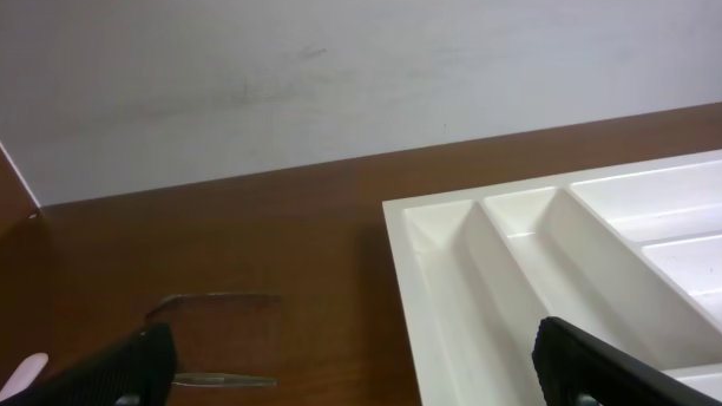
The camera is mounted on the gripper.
Query: What's the camera's distance to the point at column 333, row 289 (centimeters)?
Result: 37.7 centimetres
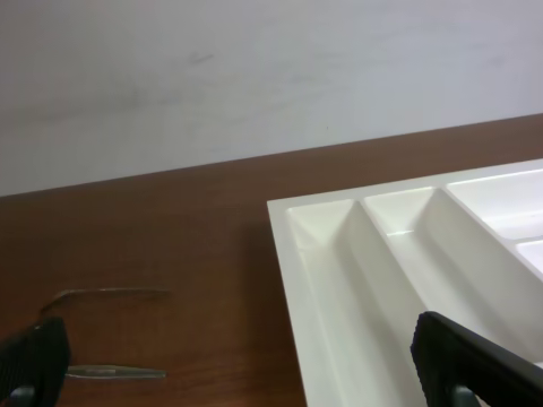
Query: What's the camera's distance to the point at column 253, row 305 (centimeters)?
Result: 34.0 centimetres
